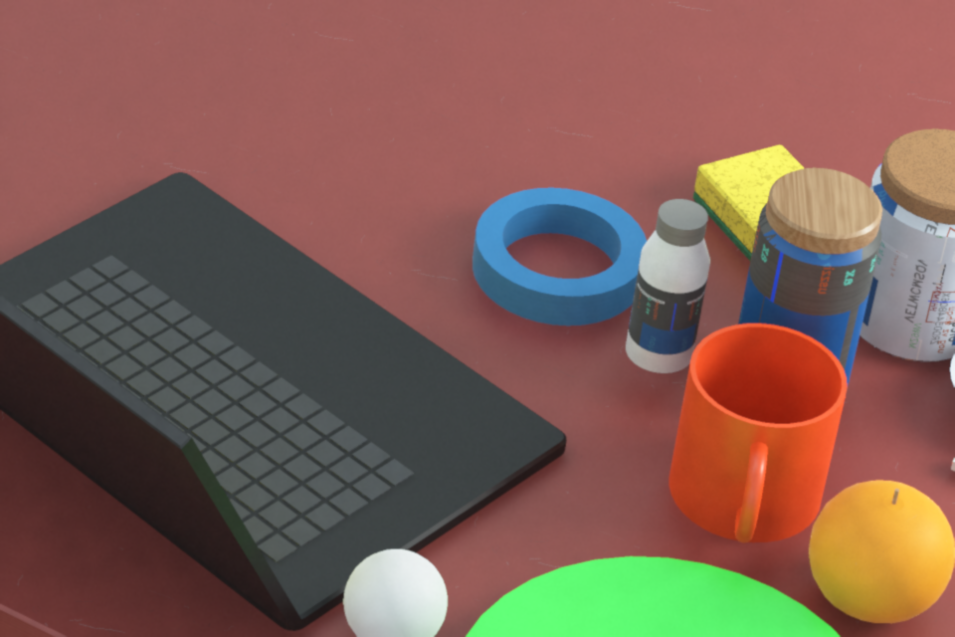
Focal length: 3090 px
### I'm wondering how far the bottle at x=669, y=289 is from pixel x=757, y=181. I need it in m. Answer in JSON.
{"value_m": 0.19}

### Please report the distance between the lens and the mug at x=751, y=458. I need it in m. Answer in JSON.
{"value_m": 1.74}

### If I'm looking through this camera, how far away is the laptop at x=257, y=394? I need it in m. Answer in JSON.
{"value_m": 1.84}

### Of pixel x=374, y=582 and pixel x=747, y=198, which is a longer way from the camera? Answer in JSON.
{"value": "pixel x=747, y=198"}

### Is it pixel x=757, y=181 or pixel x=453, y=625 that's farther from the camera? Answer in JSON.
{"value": "pixel x=757, y=181"}

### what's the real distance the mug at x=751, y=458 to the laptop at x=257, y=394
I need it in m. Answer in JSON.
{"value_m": 0.30}

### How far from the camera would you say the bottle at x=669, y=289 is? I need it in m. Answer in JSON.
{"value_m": 1.86}

